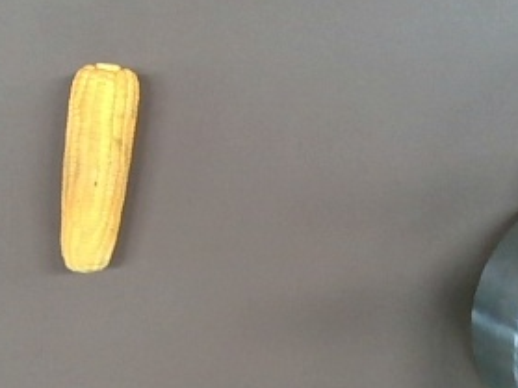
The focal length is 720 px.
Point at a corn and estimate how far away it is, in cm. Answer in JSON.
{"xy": [103, 106], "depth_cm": 51.1}
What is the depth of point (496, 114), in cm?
56.3
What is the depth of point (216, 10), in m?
0.542
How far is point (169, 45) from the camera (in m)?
0.547
